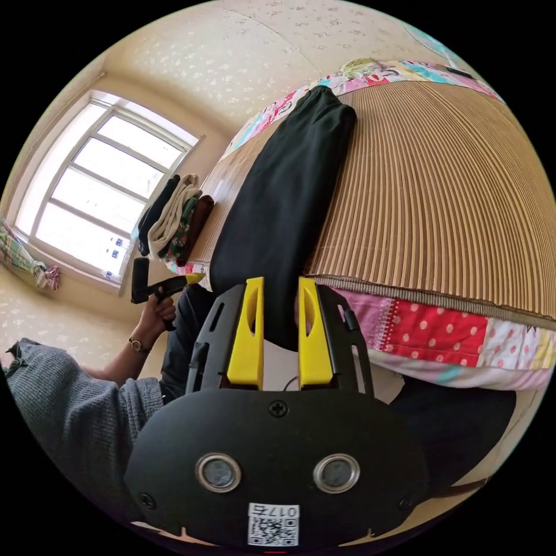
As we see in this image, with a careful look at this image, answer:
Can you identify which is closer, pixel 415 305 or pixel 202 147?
pixel 415 305

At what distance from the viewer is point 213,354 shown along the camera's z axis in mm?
66

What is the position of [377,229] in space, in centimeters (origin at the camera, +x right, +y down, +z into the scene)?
(10.8, -5.8, 15.1)

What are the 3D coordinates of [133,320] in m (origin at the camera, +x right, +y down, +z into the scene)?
(-1.458, 0.381, 1.229)

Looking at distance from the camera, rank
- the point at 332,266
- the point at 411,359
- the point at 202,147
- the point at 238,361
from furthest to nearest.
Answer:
the point at 202,147, the point at 332,266, the point at 411,359, the point at 238,361

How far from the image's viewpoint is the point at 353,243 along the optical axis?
0.165 metres

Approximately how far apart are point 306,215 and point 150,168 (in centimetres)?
189.5

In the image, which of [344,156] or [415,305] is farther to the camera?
[344,156]

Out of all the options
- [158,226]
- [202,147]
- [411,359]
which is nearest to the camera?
[411,359]

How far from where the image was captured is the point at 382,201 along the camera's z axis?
15.4 cm

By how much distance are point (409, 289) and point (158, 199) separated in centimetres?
70.8

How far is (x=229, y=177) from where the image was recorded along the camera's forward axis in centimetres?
60.8

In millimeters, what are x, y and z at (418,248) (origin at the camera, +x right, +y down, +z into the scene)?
(134, -32, 118)

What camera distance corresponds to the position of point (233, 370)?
61 millimetres

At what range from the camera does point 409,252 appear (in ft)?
0.403

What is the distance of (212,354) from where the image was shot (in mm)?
66

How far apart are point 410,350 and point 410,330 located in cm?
1.8

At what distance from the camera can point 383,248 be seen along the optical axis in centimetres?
14.2

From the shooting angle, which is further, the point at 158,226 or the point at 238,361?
the point at 158,226

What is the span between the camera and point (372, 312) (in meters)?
0.138

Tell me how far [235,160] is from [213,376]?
0.917 m

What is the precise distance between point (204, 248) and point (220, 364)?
473 millimetres

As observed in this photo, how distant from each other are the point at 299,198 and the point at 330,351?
0.677 feet
